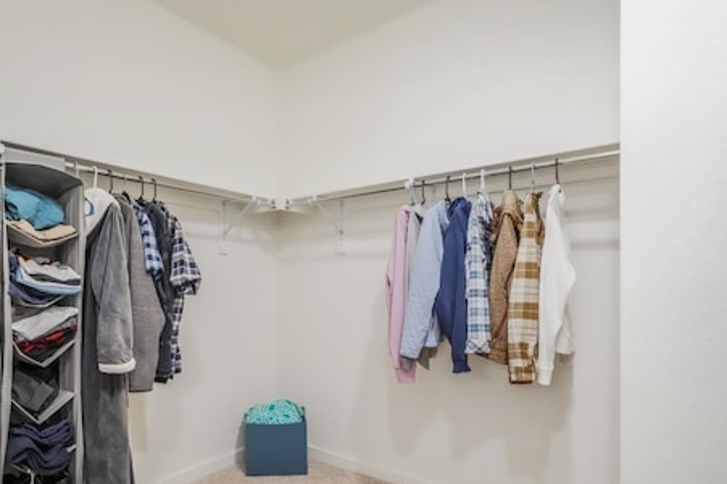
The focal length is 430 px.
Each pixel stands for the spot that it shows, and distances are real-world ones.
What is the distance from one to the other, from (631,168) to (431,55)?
1.44 m

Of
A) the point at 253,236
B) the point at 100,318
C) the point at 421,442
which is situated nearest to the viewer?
the point at 100,318

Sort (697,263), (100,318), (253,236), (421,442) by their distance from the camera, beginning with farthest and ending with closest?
1. (253,236)
2. (421,442)
3. (100,318)
4. (697,263)

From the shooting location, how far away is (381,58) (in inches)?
105

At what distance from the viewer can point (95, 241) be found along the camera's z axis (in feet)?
5.33

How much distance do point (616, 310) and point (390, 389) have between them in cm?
116

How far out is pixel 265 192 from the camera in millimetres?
2891

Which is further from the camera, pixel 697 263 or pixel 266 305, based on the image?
pixel 266 305

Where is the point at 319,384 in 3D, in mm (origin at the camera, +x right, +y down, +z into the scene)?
(-293, 927, 2707)

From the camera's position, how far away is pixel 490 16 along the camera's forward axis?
7.74 ft

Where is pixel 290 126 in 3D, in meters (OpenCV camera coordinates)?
(-0.52, -0.78, 3.01)

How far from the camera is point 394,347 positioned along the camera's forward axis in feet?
6.84

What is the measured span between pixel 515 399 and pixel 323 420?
1.18m

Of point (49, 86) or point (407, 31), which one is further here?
point (407, 31)

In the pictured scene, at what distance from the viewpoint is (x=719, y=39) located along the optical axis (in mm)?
1309

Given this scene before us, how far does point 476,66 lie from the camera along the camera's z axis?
93.6 inches

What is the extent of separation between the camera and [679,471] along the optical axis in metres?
1.23

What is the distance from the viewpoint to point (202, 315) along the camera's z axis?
241 centimetres

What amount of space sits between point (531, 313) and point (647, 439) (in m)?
0.64

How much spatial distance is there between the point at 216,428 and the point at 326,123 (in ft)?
6.63

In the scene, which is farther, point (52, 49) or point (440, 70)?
point (440, 70)

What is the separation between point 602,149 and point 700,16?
22.2 inches

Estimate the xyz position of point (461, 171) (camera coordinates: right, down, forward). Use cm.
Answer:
(44, -32, 216)
